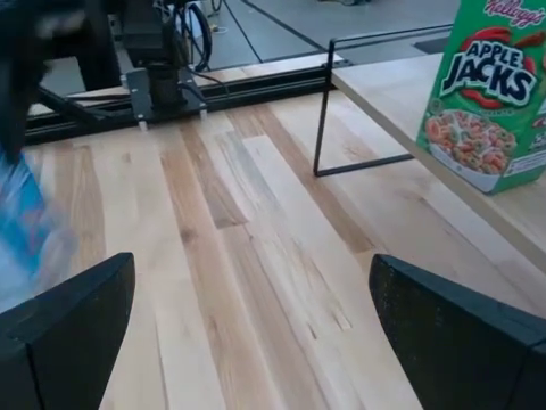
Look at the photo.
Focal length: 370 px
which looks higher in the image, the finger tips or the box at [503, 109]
the box at [503, 109]
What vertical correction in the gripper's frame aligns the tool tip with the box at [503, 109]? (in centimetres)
3.4 up
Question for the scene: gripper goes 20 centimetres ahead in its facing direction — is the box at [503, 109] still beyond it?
nope
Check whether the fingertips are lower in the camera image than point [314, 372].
nope
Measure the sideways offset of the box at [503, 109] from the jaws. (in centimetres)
15.9 right
